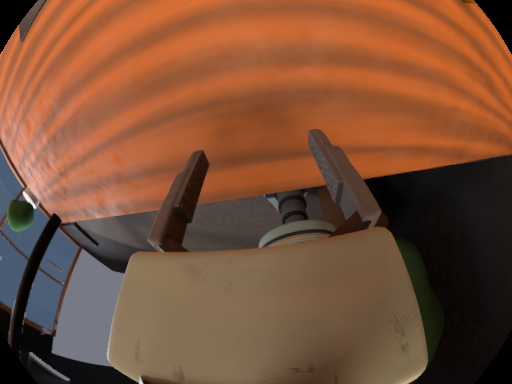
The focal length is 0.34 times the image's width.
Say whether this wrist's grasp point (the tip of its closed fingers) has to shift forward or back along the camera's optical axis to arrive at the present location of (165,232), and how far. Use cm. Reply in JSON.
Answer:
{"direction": "back", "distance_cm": 5.4}

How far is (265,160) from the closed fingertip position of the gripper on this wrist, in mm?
60

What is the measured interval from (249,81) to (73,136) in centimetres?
26.0

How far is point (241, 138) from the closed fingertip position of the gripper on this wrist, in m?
0.05

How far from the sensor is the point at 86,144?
0.516ft

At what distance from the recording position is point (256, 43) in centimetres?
10.7

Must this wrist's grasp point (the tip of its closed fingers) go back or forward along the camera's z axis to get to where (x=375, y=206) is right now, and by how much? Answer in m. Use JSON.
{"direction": "back", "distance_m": 0.070}

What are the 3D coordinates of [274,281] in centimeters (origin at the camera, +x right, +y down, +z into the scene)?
(0.4, 2.0, 3.6)

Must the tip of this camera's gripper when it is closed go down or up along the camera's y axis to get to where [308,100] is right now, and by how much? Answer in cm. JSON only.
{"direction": "up", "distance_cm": 5.1}

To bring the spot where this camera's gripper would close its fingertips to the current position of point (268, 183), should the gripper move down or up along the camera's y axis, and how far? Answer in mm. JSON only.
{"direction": "down", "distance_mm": 24}

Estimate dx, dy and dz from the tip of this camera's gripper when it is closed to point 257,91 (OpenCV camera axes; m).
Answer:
(0.001, -0.055, 0.008)

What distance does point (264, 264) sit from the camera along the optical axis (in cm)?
4.0

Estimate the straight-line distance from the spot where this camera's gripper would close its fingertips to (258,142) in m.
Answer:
0.05

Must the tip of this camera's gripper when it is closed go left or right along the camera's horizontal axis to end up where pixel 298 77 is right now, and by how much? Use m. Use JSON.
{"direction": "right", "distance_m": 0.037}

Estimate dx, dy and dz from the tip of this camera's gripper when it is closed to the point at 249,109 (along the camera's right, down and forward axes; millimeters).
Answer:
(-6, -42, 20)

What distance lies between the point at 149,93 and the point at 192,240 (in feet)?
7.55

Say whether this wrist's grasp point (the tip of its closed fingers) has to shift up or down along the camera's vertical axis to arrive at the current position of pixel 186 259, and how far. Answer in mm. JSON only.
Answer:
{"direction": "down", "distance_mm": 53}

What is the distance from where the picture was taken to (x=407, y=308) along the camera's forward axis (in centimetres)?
2.2

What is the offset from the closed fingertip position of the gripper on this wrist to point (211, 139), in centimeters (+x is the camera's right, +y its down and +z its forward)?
(-4.6, -2.0, 4.1)

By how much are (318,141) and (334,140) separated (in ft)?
0.27
